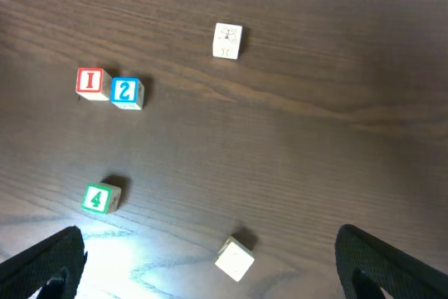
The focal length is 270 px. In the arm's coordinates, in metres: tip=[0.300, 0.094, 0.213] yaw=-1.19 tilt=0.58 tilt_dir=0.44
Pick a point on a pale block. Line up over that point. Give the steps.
Pale block: pixel (227, 34)
Spot straight below the gripper: (213, 207)
Offset right in the image ≈ 0.016 m
Offset up in the image ≈ 0.196 m
Image right, in the arm's axes = (cos(yaw), sin(yaw)) = (cos(-1.19), sin(-1.19)) = (0.372, -0.928)
Image up, in the arm's axes = (-sin(yaw), cos(yaw)) = (0.928, 0.372)
Move = offset right × image right + offset up × image up = 0.016 × (0.372, -0.928) + 0.196 × (0.928, 0.372) = (0.188, 0.058) m
Goal = tip + move = (0.300, 0.094) + (0.188, 0.058) = (0.488, 0.152) m
Distance to move = √(0.188² + 0.058²) = 0.197 m
Lined up before moving (within 0.02 m)? 0.197 ≥ 0.02, so no
